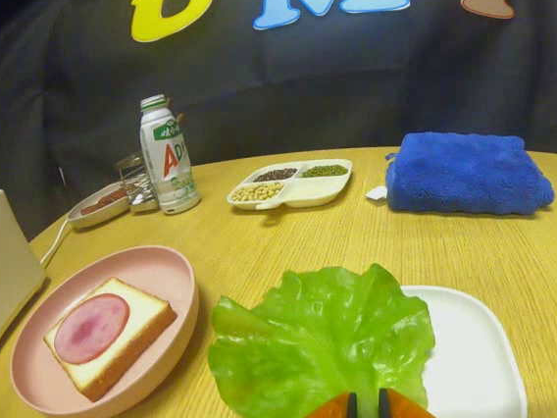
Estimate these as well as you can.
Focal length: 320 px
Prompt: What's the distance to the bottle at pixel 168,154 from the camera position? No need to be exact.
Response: Roughly 46 cm

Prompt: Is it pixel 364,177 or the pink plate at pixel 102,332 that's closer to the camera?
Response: The pink plate at pixel 102,332

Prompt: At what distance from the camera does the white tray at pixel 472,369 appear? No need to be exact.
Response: Roughly 13 cm

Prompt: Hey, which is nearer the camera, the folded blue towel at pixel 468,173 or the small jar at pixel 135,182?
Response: The folded blue towel

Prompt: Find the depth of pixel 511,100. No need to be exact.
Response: Roughly 58 cm

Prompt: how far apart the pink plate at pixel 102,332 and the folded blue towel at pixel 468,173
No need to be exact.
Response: Roughly 39 cm

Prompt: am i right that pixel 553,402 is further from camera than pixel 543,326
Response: Nope

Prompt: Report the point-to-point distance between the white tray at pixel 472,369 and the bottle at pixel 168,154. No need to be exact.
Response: Roughly 47 cm

